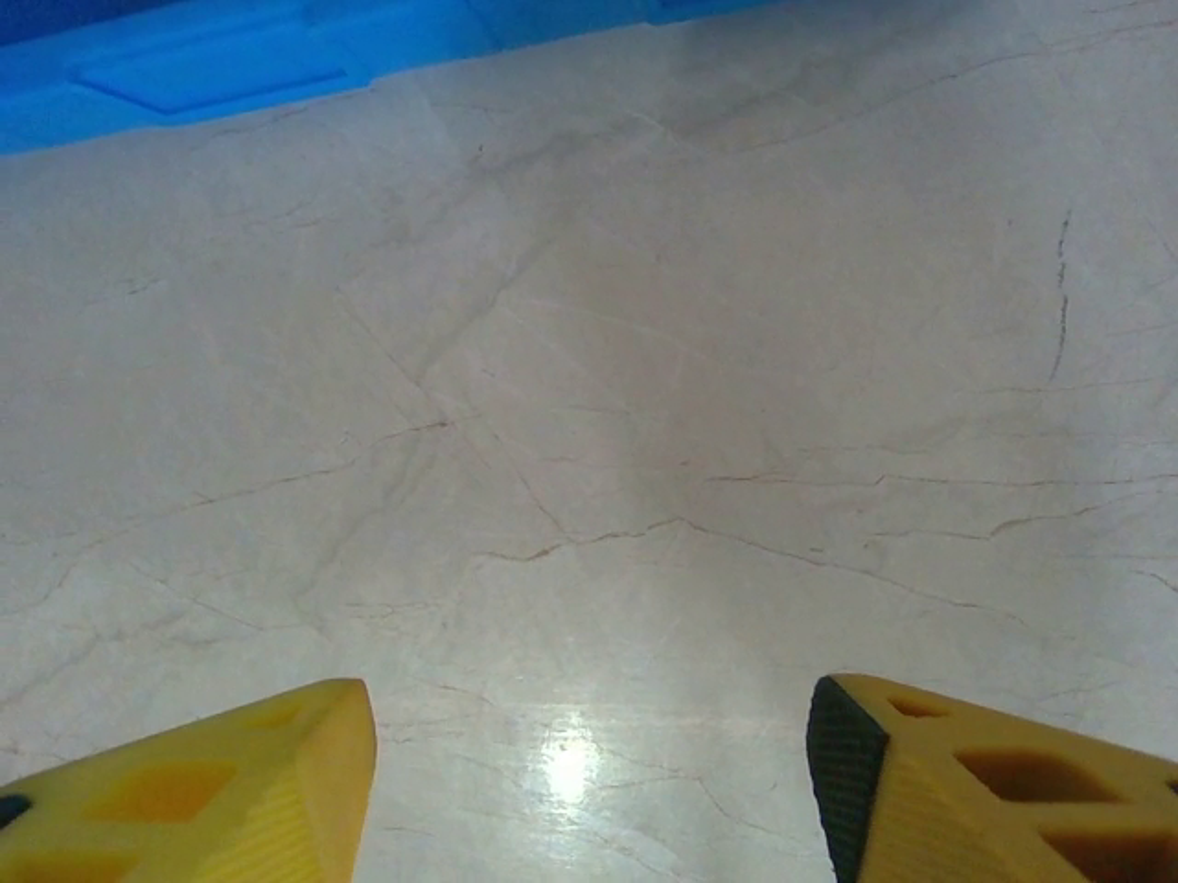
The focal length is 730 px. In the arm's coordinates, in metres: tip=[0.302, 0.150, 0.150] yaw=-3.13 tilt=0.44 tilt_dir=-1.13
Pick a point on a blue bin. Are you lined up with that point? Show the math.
Blue bin: at (92, 68)
Spot straight below the gripper: (674, 527)
Offset right in the picture ~ -0.150 m
Offset up in the picture ~ 0.131 m
Picture right, in the arm's axes = (cos(yaw), sin(yaw)) = (cos(-3.13), sin(-3.13)) = (-1.000, -0.012)
Picture up, in the arm's axes = (-sin(yaw), cos(yaw)) = (0.012, -1.000)
Move = offset right * picture right + offset up * picture up = -0.150 * (-1.000, -0.012) + 0.131 * (0.012, -1.000) = (0.152, -0.129) m
Goal = tip + move = (0.302, 0.150) + (0.152, -0.129) = (0.454, 0.021) m
Distance to move = sqrt(0.152**2 + (-0.129)**2) = 0.199 m
Lined up (within 0.02 m)? 0.199 >= 0.02, so no
